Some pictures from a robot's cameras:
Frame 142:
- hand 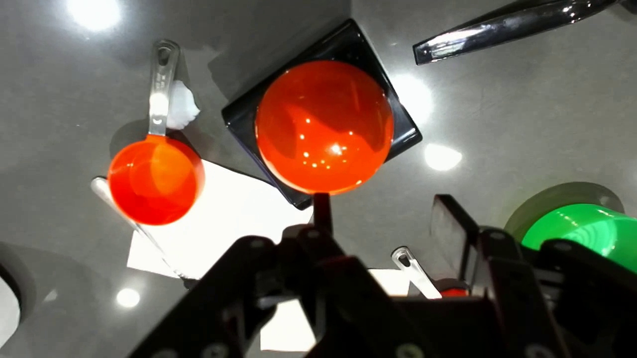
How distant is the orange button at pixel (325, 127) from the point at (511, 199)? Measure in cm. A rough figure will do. 24 centimeters
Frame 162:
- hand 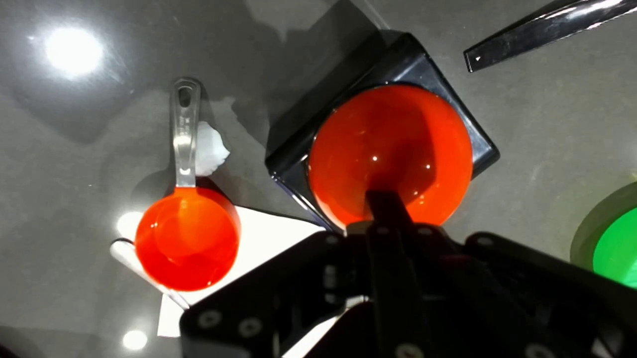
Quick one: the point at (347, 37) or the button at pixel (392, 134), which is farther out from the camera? the point at (347, 37)
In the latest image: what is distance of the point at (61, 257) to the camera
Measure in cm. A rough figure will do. 31 centimeters
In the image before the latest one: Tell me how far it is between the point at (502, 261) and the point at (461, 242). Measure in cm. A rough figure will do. 4 centimeters
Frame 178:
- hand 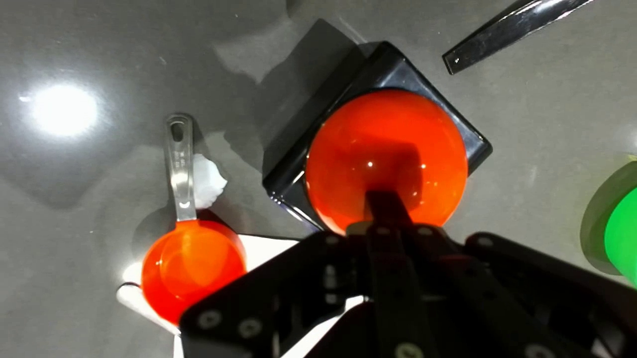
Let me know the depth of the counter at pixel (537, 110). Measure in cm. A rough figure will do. 29 centimeters
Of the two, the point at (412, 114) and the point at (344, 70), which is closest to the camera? the point at (412, 114)
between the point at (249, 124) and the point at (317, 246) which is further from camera the point at (249, 124)
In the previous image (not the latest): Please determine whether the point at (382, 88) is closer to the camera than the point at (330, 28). yes
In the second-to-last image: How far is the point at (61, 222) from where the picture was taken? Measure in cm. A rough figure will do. 30 centimeters
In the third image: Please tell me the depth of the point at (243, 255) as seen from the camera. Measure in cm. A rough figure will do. 27 centimeters
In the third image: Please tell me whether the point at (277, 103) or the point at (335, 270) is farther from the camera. the point at (277, 103)
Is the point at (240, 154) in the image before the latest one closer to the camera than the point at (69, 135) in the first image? yes
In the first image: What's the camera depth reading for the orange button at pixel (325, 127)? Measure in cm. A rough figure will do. 21 centimeters
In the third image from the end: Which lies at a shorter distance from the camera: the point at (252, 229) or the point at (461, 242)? the point at (461, 242)
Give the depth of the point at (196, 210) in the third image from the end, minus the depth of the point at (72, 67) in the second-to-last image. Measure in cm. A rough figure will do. 11 centimeters
